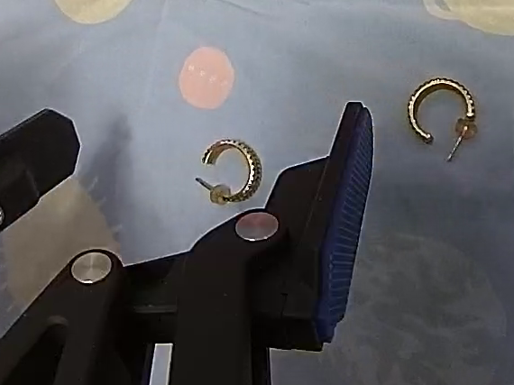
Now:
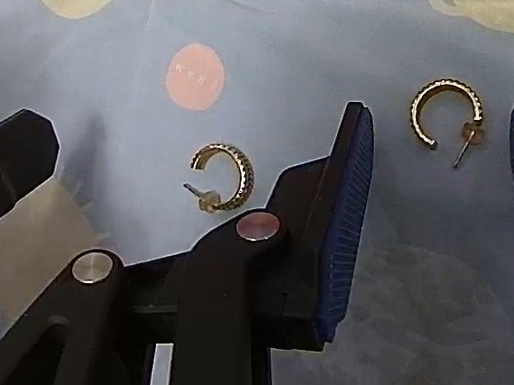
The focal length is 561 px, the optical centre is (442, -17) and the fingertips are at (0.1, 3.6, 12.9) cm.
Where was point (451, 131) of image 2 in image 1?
[445, 127]
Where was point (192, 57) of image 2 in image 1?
[203, 58]
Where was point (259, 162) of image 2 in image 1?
[266, 157]
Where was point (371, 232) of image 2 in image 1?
[371, 222]
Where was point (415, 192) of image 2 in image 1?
[411, 184]
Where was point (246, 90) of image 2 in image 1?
[254, 89]
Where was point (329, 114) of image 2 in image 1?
[330, 113]
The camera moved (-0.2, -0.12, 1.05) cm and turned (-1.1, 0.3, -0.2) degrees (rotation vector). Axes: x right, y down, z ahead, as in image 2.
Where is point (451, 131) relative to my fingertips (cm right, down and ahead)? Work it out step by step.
Same point in image 1: (445, 127)
Lens distortion: small
Without the rotation = (445, 127) rotated by (1.1, -0.3, 0.2) degrees = (442, 116)
Shift in y = 116 - 131 = -15 px
Pixels from centre = 116 - (-17) = 133 px
Depth = (focal length * move down - pixels from centre * move ahead) / shift = (561 * (-0.12) - 133 * 1.05) / (-15) = (-67.32 - 139.65) / (-15) = -206.97 / (-15) = 13.8 cm
Right of the camera = (x - centre x) * depth / focal length = (451 - 442) * 13.8 / 561 = 0.2 cm
Down from the camera = (y - centre y) * depth / focal length = (131 - (-17)) * 13.8 / 561 = 3.6 cm
Offset = (right, down, depth) - fingertips = (0.2, 3.6, 13.8) - (0.1, 3.6, 12.9) = (0.1, 0.0, 0.9) cm
Would the fingertips close on that exact spot? maybe
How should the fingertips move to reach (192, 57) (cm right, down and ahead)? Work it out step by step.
Same point in image 1: (203, 58)
Lens distortion: too large to triangulate
Estimated depth ~ 14.7 cm
Right of the camera ~ -7.1 cm
Down from the camera ~ 2.1 cm
Offset = (right, down, depth) - fingertips = (-7.1, 2.1, 14.7) - (0.1, 3.6, 12.9) = (-7.2, -1.5, 1.8) cm
Would the fingertips close on that exact spot? no
